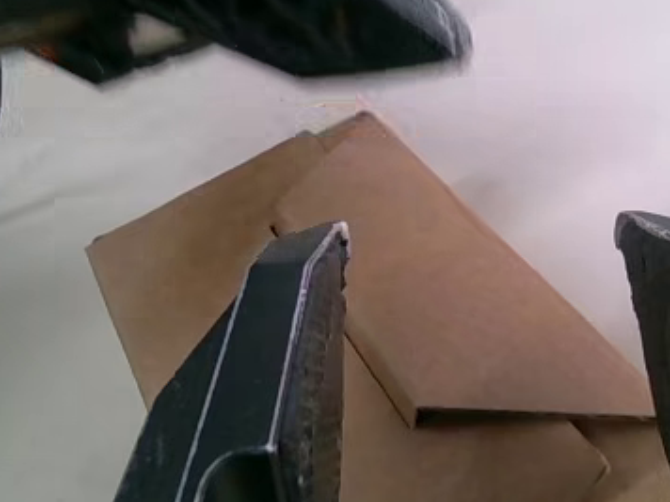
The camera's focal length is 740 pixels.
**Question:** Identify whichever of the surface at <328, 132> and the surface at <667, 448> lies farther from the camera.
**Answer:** The surface at <328, 132>

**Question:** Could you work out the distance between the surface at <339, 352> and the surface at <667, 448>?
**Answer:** Around 4.4 cm

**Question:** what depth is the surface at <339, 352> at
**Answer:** Around 9.9 cm

